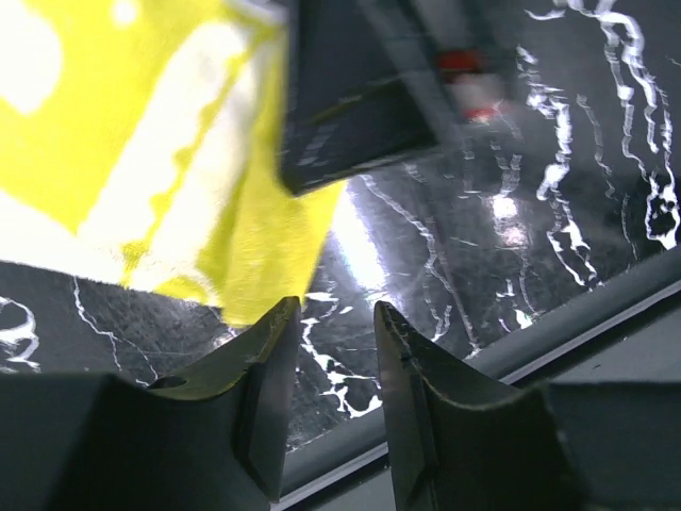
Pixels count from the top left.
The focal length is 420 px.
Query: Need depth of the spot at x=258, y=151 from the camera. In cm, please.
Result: It's about 17.8 cm away.
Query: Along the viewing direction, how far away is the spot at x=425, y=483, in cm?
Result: I'd say 7.1 cm.
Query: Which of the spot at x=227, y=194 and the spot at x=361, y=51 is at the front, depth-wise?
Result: It's the spot at x=361, y=51.
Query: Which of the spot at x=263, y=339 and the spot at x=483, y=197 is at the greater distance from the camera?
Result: Farther: the spot at x=483, y=197
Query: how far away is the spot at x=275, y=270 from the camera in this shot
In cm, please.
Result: Around 19.6 cm.
